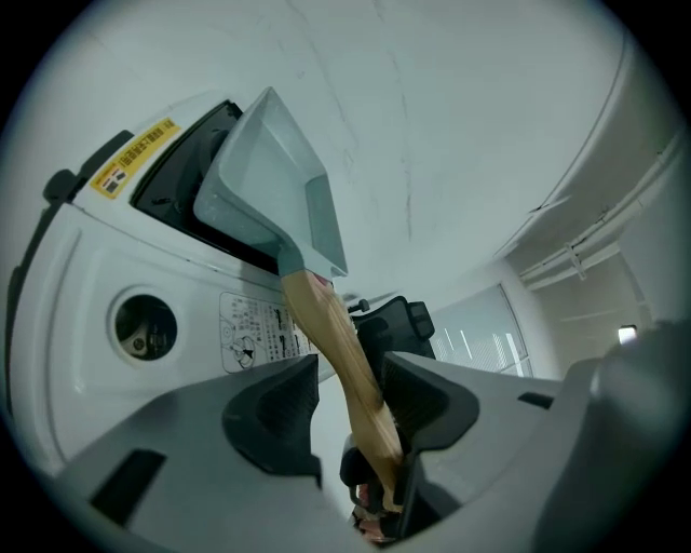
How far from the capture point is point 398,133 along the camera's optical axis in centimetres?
25.5

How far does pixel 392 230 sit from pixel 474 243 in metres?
0.785

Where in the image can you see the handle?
(339,356)

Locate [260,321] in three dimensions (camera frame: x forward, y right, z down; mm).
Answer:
(89, -52, 27)

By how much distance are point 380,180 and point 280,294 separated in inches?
14.38

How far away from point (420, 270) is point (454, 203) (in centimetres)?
63.8

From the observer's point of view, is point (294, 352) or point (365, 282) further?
point (365, 282)

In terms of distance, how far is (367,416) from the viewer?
0.242 ft

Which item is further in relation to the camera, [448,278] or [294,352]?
[448,278]

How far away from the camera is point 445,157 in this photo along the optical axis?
32.0cm

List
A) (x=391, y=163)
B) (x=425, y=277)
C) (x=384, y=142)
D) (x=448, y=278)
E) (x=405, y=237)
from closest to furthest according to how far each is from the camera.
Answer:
1. (x=384, y=142)
2. (x=391, y=163)
3. (x=405, y=237)
4. (x=425, y=277)
5. (x=448, y=278)

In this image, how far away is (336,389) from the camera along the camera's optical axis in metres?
0.291

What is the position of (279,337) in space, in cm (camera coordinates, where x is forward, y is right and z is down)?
(9.7, -4.4, 4.0)

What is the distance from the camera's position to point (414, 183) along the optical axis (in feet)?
1.265

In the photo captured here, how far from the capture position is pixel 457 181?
0.407m

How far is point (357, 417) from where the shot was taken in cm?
7.5

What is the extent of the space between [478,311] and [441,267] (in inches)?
49.58

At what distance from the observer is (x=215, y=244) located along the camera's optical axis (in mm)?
76
